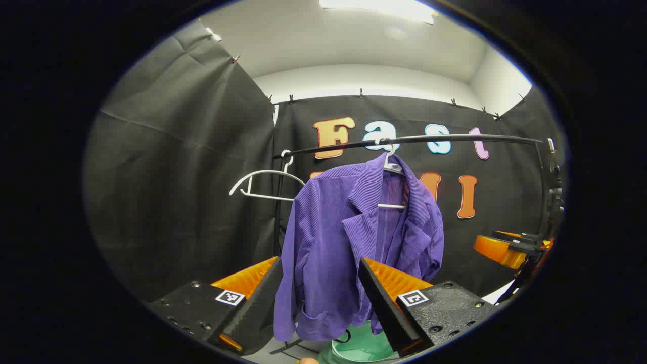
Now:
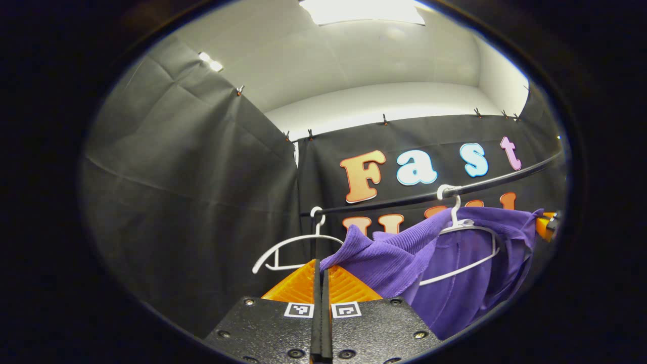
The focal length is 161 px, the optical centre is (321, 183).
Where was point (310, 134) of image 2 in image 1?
[291, 99]
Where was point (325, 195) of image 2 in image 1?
[296, 150]
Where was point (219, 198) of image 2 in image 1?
[206, 143]
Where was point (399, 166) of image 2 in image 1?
[366, 132]
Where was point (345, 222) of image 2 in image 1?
[312, 175]
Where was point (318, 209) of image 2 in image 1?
[287, 151]
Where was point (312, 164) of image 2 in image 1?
[288, 123]
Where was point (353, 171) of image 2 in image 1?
[324, 132]
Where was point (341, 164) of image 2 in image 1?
[315, 125]
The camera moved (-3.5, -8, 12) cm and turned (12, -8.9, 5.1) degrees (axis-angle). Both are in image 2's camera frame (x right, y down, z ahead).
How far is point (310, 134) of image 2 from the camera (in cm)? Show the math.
Same point in image 1: (291, 99)
Lens distortion: too large to triangulate
Depth by eye ≈ 120.0 cm
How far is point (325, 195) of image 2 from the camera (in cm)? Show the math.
Same point in image 1: (296, 150)
Lens distortion: small
Without the rotation = (296, 150) rotated by (-12, 8.9, -5.1) degrees = (320, 186)
Parallax in y = 186 − 195 = -9 px, too small to triangulate
Depth by eye ≈ 96.2 cm
